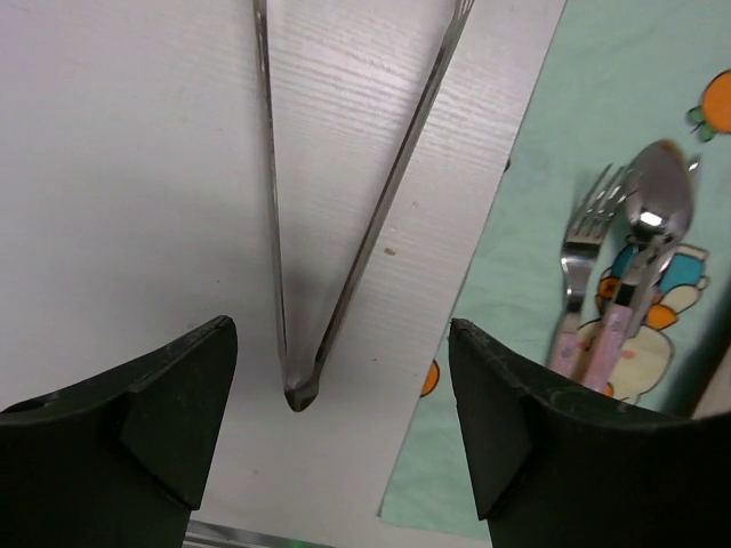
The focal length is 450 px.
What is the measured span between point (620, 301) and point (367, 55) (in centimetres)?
20.0

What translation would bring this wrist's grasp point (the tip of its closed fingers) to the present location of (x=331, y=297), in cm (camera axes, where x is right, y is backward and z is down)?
(-0.9, -11.1, -0.6)

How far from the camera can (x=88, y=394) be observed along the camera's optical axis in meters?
0.083

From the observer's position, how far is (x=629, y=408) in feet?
0.255

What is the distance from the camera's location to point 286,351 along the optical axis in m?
0.266

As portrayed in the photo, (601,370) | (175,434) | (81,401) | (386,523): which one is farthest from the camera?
(386,523)

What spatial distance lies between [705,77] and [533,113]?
96 millimetres

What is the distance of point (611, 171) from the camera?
0.251 metres

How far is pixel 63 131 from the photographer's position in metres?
0.227

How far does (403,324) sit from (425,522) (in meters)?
0.147

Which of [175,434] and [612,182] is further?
[612,182]

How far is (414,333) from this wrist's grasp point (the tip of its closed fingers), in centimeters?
12.7

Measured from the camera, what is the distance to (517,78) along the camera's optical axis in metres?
0.236

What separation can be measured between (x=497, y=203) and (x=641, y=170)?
82 mm

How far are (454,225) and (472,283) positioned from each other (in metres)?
0.036

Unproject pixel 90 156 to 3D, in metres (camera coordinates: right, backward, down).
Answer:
(-0.139, -0.231, -0.063)

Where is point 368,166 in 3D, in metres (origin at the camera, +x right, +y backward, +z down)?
(0.006, -0.242, -0.061)

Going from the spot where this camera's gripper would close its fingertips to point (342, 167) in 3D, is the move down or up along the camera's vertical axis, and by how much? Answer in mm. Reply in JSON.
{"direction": "up", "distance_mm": 77}

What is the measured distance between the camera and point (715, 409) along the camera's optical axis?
28.0 cm

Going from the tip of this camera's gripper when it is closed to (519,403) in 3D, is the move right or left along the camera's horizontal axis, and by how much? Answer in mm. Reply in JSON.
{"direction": "right", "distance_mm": 36}

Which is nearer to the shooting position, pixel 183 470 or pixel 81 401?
pixel 81 401

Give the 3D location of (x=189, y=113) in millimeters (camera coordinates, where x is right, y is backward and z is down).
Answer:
(-86, -229, -85)

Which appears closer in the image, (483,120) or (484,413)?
(484,413)

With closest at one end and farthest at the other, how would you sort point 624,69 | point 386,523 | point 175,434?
point 175,434, point 624,69, point 386,523

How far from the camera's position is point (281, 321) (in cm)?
26.1

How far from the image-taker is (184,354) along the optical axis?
10.8 cm

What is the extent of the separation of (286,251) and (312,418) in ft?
0.350
